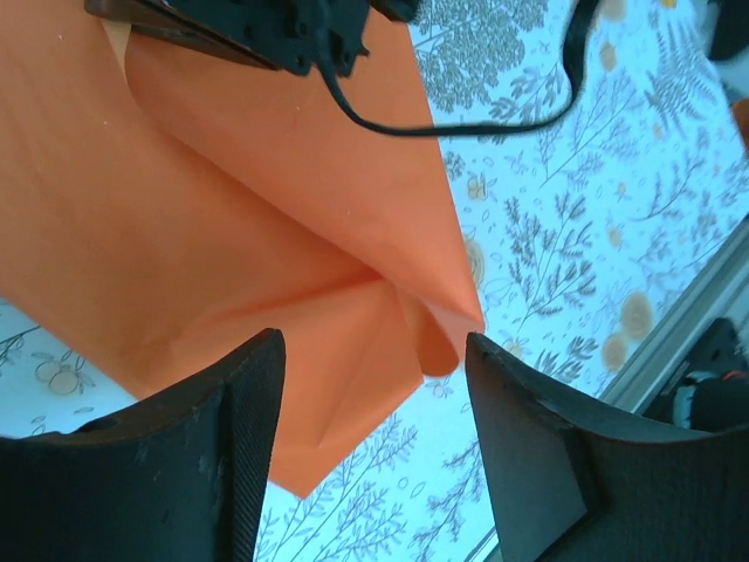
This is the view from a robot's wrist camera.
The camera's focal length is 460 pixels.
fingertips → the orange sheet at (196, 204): 11.1 cm.
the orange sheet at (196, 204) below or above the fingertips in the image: Above.
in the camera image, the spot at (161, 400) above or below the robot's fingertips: Below.
